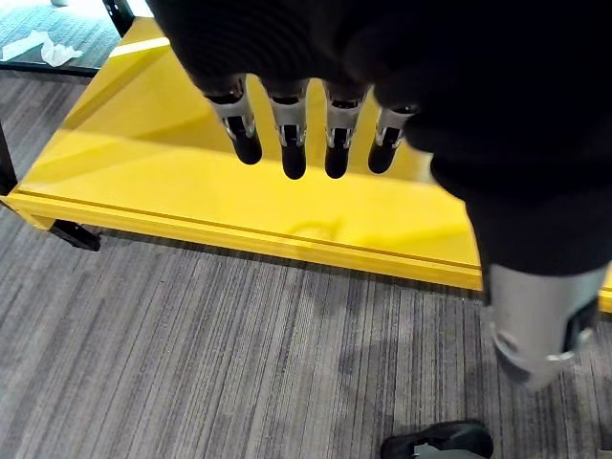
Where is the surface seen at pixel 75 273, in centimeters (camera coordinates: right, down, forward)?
(-51.3, 6.1, 65.5)

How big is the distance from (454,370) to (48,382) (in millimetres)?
757

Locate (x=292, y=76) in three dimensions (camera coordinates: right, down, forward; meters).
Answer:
(-0.004, -0.040, 0.070)

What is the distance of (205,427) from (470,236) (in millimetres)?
539

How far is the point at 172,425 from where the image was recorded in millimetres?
526

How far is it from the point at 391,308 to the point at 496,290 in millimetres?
503

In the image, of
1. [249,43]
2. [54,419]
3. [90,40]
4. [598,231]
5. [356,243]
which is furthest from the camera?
[90,40]

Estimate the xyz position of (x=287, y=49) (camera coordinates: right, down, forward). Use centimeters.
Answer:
(-0.5, -4.1, 6.2)

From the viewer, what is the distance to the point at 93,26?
0.878 m

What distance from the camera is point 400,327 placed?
0.579m

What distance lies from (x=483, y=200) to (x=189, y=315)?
619 mm

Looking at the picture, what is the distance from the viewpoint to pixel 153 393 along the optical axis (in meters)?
0.545

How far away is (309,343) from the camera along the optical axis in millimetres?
576

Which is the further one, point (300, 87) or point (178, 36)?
point (300, 87)

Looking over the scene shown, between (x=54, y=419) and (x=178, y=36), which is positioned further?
(x=54, y=419)

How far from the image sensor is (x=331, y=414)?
51.8cm

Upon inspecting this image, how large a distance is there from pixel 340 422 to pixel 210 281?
1.212 feet

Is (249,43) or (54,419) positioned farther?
(54,419)

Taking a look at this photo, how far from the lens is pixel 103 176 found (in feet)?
1.473

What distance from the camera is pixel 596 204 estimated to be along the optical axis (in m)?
0.079

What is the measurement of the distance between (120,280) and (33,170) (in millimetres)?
279

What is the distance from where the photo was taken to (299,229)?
43.9cm

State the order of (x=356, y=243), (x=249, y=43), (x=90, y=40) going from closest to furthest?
(x=249, y=43)
(x=356, y=243)
(x=90, y=40)
